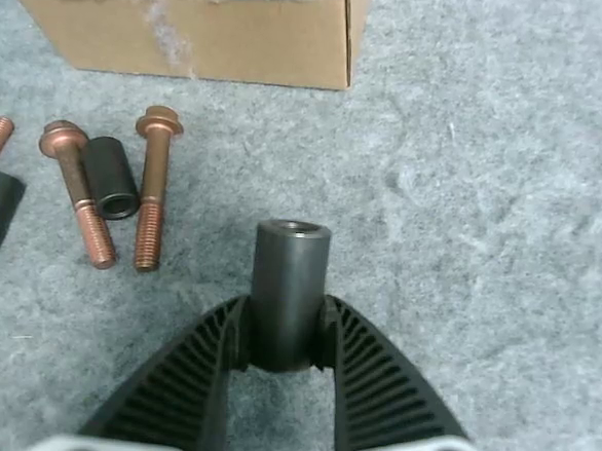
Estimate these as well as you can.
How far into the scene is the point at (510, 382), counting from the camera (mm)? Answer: 155
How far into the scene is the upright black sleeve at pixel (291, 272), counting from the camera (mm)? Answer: 112
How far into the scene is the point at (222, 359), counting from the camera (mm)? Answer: 101
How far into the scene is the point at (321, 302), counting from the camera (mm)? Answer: 120
